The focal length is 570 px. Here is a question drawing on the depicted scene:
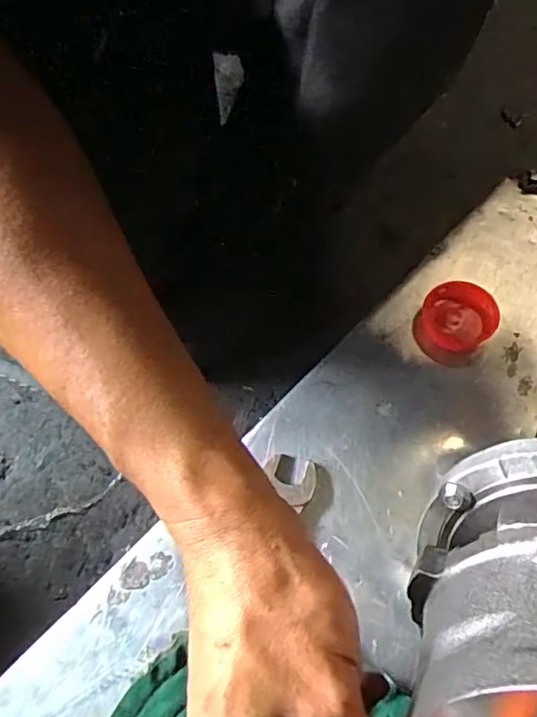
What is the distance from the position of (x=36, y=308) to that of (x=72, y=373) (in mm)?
27

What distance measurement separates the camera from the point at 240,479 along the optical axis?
8.44 inches

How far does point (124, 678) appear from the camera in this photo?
0.310 meters

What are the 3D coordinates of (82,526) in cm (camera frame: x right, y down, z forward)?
(-12.1, 11.0, 37.5)

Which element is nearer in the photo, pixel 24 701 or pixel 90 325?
pixel 90 325

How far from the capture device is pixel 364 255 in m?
0.484

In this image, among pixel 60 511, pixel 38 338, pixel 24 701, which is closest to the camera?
pixel 38 338

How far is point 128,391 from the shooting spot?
0.214 m

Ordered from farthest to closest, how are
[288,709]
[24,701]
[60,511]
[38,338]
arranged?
[60,511], [24,701], [38,338], [288,709]

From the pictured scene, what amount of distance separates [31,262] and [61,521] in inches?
8.77

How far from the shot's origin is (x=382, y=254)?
493 mm

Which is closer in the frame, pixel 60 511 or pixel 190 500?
pixel 190 500

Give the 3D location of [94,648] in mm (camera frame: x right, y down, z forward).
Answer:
(-96, 160, 318)

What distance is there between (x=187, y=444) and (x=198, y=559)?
1.67 inches

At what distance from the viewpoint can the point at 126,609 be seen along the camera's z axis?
1.070ft

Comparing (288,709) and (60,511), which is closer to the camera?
(288,709)

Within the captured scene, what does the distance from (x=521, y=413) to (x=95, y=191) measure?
296 millimetres

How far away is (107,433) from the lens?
21.1 cm

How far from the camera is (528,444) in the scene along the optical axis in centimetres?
25.4

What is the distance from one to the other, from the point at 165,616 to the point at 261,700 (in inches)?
5.90

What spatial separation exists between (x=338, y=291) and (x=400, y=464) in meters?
0.168

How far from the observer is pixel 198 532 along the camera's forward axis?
8.24 inches

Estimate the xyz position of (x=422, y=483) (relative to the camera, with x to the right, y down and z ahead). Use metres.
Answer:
(0.096, 0.078, 0.358)
